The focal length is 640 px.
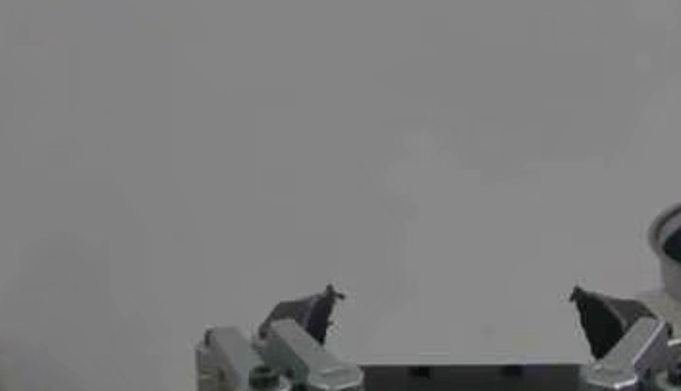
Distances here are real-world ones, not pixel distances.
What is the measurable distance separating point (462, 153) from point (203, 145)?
25.7 cm

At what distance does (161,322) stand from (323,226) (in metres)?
0.197

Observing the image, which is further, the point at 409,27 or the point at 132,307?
the point at 132,307

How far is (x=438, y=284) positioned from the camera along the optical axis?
25.93 inches

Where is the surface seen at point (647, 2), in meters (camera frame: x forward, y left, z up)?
(0.585, -0.303, 0.190)

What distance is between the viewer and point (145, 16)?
628 mm

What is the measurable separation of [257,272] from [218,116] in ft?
0.535

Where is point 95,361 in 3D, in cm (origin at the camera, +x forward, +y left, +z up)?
(70.6, 25.1, -17.1)

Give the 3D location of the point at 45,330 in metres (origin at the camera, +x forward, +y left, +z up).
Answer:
(0.703, 0.300, -0.137)

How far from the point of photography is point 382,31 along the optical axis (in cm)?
61.2

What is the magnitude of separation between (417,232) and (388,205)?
0.041 meters

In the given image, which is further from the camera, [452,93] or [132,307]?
[132,307]

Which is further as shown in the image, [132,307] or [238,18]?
[132,307]

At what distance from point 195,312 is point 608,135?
18.15 inches

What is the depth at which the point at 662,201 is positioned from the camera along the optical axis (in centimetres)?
62.4

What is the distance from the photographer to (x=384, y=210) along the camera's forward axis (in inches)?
25.50

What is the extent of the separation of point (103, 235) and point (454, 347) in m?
0.377

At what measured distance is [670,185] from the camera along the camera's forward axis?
2.033ft

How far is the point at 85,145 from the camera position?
658 mm

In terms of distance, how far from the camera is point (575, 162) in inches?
24.49

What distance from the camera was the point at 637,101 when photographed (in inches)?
23.82
